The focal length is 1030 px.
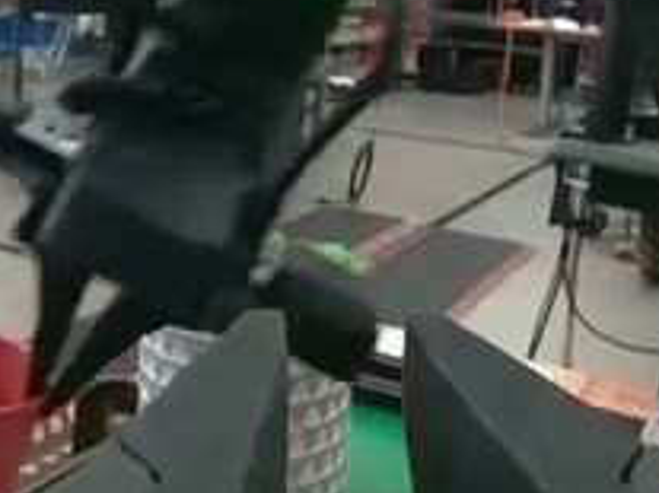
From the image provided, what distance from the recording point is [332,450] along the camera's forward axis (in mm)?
769

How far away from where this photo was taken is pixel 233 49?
0.337 meters

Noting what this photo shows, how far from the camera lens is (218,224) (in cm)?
33.1

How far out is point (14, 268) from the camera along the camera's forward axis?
4.122 metres

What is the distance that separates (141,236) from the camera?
328mm

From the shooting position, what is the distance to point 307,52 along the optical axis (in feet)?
1.153
